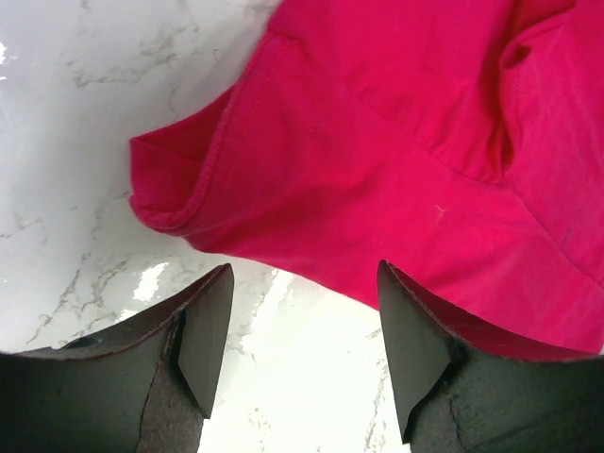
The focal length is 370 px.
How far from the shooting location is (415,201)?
221mm

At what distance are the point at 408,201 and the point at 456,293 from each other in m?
0.10

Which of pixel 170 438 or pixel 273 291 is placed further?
pixel 273 291

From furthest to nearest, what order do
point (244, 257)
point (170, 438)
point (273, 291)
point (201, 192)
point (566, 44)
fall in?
point (566, 44) > point (273, 291) > point (244, 257) > point (201, 192) > point (170, 438)

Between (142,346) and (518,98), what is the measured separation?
0.770ft

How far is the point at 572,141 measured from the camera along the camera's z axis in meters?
0.31

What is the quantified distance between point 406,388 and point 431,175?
144mm

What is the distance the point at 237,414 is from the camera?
0.21 meters

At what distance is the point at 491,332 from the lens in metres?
0.08

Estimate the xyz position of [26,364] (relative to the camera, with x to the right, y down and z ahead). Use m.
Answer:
(-0.032, 0.016, 0.042)

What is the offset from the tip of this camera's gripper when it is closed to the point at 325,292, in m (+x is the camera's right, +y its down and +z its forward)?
(0.012, 0.019, 0.067)

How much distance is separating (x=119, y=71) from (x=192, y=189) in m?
0.05

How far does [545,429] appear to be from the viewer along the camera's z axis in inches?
1.99

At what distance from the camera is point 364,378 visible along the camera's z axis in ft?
0.86

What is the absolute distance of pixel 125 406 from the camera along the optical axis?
0.06m

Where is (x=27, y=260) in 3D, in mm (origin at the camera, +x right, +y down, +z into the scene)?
(-101, 12, 133)

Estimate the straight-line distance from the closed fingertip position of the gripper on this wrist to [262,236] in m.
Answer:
0.03

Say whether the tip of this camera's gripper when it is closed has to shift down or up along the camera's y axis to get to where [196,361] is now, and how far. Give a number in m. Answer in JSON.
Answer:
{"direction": "down", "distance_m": 0.018}

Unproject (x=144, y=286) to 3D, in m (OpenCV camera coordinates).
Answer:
(-0.070, 0.025, 0.158)

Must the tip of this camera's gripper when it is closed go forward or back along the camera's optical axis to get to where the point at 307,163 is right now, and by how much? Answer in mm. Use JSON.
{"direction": "forward", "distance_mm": 19}

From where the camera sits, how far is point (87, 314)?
149mm

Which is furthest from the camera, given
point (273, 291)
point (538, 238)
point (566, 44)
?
point (538, 238)

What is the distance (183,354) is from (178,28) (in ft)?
0.38

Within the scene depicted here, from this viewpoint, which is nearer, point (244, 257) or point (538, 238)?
point (244, 257)

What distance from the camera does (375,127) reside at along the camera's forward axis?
0.19 metres

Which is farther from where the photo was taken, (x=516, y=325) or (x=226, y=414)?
(x=516, y=325)

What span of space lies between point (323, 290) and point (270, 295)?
35 mm
